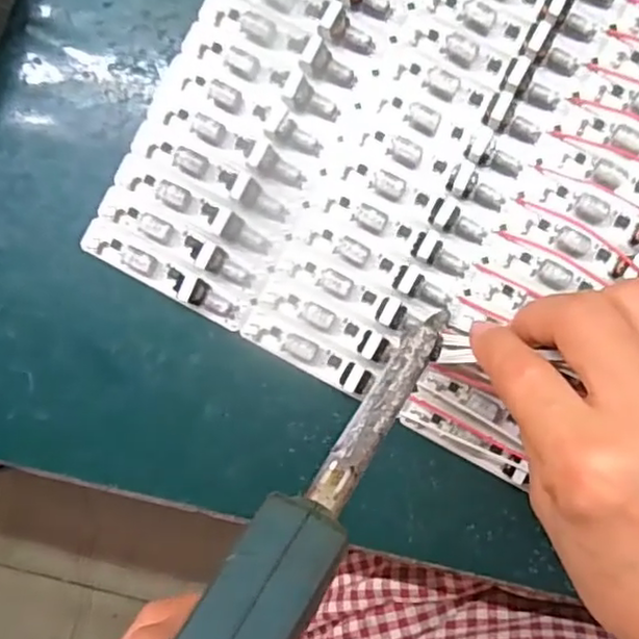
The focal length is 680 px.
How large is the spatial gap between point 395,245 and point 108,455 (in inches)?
5.89

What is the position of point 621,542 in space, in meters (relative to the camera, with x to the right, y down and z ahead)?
(0.087, 0.065, 0.185)

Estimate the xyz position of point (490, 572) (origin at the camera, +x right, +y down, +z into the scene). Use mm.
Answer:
(72, 106, 270)

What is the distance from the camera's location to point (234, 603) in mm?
175

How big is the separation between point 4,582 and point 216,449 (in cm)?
94.3

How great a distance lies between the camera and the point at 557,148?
10.83 inches

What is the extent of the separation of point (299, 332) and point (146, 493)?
0.313ft

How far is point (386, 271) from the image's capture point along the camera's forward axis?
281 mm

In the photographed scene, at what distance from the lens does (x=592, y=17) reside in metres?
0.275

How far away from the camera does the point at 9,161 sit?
0.989ft

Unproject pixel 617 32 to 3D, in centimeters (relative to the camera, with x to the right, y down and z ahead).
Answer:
(12.0, -11.3, 27.5)

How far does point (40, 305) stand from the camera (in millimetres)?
300

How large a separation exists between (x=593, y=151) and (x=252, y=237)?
5.54 inches

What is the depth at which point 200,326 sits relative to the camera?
28.7 cm

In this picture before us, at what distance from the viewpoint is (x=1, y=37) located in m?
0.298

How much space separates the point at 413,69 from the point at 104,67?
12.6cm

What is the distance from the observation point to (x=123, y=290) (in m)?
0.292
